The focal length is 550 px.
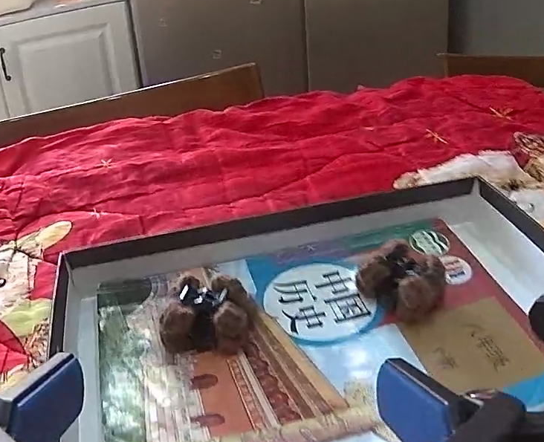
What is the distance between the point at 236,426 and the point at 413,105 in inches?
19.15

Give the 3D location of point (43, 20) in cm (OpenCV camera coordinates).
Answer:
(-72.1, -64.7, 158.1)

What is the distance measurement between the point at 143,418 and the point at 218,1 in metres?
1.288

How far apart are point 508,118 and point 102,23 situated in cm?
141.0

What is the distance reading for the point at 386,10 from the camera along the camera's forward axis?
1.495 meters

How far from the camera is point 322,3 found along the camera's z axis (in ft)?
4.717

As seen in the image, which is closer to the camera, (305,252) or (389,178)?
(305,252)

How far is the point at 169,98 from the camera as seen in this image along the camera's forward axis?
781 millimetres

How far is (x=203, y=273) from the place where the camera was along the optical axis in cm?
37.8

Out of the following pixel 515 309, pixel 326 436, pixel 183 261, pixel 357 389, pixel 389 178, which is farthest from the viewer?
pixel 389 178

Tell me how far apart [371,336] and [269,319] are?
0.065 m

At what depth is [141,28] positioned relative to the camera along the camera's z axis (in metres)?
1.347

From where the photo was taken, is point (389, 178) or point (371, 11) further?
point (371, 11)

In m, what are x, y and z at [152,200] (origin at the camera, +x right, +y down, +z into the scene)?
(-0.107, -0.018, 0.488)

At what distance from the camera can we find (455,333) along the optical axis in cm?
31.9

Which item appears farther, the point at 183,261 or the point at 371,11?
the point at 371,11

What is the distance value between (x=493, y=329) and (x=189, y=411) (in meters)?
0.188

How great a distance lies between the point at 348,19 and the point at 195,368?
53.61 inches

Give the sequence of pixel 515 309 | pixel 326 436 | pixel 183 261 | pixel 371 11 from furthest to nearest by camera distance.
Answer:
pixel 371 11
pixel 183 261
pixel 515 309
pixel 326 436

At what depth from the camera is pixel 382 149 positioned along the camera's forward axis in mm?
553

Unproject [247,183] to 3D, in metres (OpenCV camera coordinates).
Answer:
(-0.022, -0.034, 0.500)

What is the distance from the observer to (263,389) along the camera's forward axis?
29.4cm

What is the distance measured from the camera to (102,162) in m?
0.547
